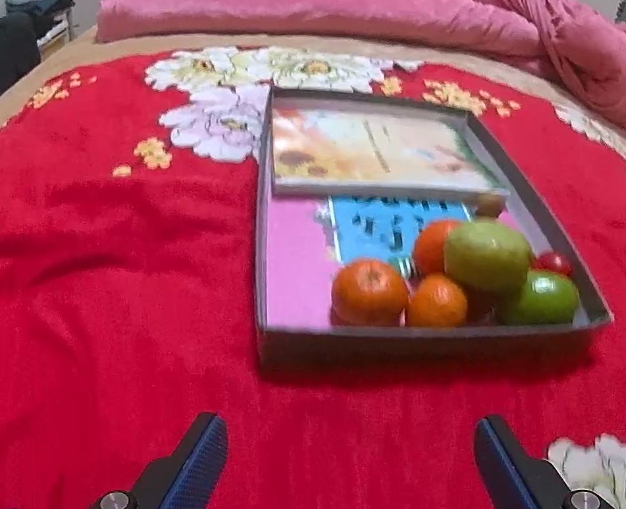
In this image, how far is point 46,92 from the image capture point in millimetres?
451

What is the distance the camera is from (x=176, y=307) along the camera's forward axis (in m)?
0.23

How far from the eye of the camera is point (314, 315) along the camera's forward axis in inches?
9.15

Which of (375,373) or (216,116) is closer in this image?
(375,373)

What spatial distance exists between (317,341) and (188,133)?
0.26 metres

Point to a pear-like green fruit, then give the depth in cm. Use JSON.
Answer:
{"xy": [488, 257], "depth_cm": 19.7}

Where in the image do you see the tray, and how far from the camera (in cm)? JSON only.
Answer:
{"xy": [429, 337], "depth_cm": 19.4}

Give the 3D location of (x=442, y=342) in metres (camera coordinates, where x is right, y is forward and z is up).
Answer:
(0.067, 0.200, -0.045)

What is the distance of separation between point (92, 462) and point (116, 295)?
0.355 ft

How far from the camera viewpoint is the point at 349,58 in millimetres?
544

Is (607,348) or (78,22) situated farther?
(78,22)

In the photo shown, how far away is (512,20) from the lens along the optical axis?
2.287 ft

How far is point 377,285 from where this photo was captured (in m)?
0.21

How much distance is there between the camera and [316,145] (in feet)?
1.17

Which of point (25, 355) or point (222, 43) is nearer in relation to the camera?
point (25, 355)

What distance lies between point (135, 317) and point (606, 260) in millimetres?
380

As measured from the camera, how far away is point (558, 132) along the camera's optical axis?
45.6 centimetres

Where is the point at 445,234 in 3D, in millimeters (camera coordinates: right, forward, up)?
(80, 239, 13)

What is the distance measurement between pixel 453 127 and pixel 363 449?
36.6 centimetres
